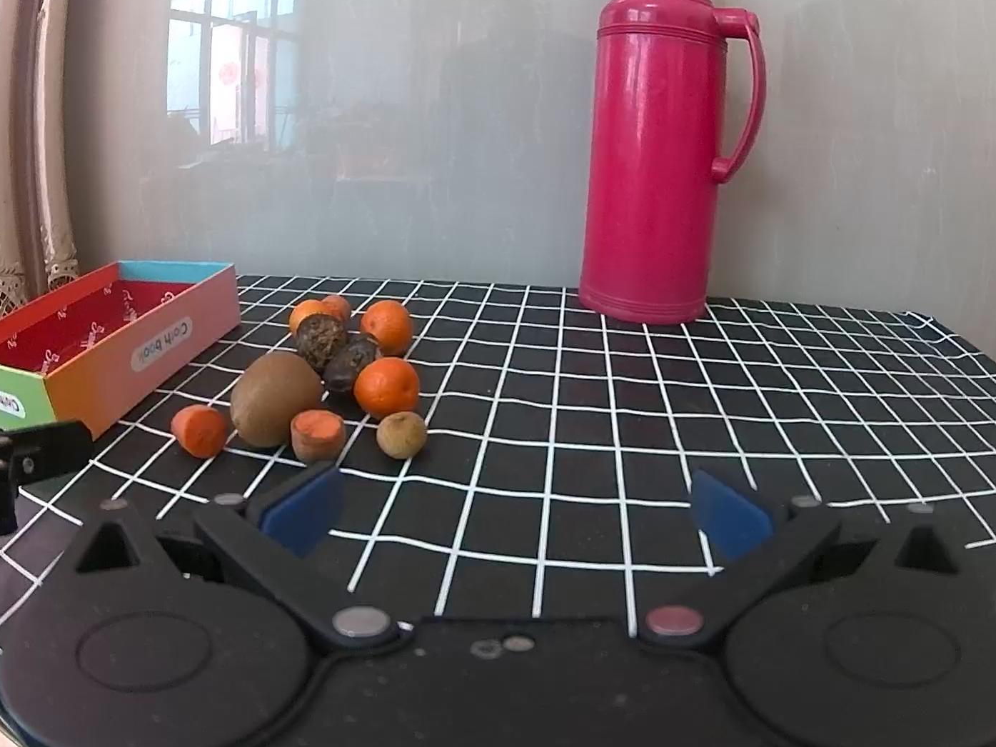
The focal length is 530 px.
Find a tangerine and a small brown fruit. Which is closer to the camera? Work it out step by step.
Tangerine: pixel (388, 385), depth ≈ 30.9 cm
Small brown fruit: pixel (403, 430), depth ≈ 28.0 cm
Comparison: 28.0 < 30.9
Answer: small brown fruit
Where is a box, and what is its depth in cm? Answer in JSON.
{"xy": [113, 343], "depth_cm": 27.8}
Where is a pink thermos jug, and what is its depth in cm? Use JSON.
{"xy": [657, 168], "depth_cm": 45.4}
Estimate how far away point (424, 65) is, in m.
0.534
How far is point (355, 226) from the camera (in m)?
0.608
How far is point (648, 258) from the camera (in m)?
0.484
